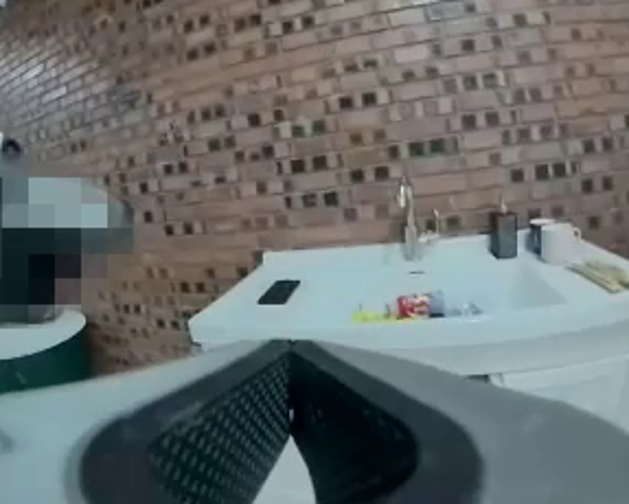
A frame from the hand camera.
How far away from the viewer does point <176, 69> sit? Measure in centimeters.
106.5
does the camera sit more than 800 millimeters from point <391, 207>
yes
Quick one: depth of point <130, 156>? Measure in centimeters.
121.4
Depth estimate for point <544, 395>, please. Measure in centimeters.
62.4
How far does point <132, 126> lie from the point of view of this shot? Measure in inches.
46.2
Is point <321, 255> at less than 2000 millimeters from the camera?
yes
